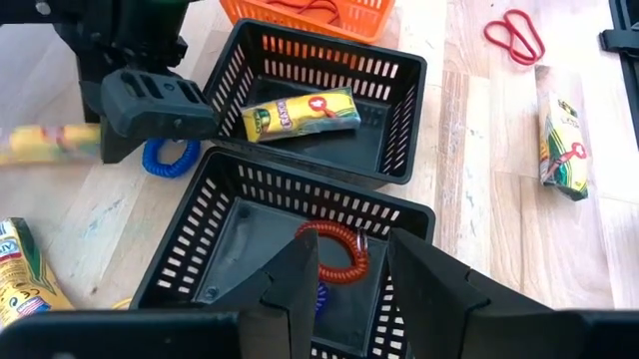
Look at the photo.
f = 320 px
1. Which way, and how far, should the hand shift sideways to be centered on the blue coil at (168, 157)? A rough figure will do. Spell it out.
Left fourteen centimetres
2. Tell me the along-axis distance from the gripper's tips to the blue coil at (168, 157). A rough figure will do. Spell it out.
Sixteen centimetres
